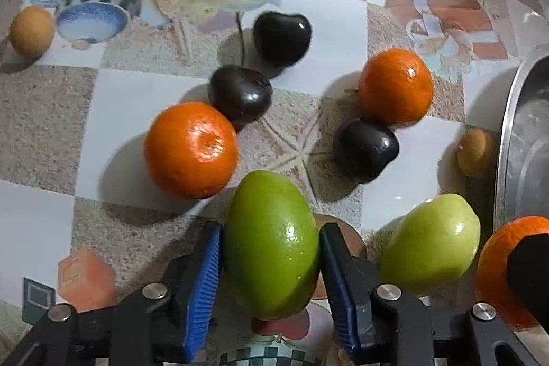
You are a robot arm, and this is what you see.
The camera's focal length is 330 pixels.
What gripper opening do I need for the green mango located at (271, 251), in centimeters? 3.3cm
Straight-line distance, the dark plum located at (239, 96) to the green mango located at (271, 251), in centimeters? 6.1cm
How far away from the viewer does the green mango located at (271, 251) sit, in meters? 0.101m
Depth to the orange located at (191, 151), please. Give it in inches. 4.3in
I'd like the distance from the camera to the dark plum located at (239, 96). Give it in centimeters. 12.7cm
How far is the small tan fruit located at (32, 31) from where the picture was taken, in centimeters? 11.9cm
